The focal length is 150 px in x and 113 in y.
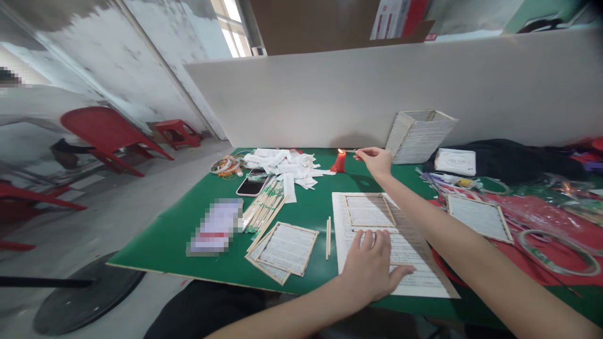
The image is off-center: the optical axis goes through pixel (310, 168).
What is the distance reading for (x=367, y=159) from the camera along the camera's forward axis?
1.253ft

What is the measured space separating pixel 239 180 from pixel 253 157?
12.0cm

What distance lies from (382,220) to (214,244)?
389 millimetres

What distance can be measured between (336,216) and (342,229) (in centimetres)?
4.2

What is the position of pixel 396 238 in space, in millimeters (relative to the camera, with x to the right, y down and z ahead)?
(188, 202, 324)

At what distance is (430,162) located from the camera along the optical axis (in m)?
0.52

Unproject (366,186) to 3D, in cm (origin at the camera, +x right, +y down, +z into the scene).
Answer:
(18.0, 7.5, 47.3)

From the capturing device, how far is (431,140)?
18.38 inches

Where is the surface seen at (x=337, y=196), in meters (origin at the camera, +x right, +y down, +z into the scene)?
(0.079, 0.106, 0.423)

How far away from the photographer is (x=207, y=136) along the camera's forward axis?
2699 millimetres

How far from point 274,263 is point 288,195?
8.17 inches

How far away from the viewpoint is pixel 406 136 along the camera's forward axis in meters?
0.45

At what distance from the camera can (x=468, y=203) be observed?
37.4cm

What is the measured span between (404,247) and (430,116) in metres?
0.54

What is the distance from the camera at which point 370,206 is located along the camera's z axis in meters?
0.39

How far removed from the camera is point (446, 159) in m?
0.49

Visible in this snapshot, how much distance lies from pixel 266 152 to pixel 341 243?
0.45 metres

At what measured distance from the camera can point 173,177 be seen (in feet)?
5.58
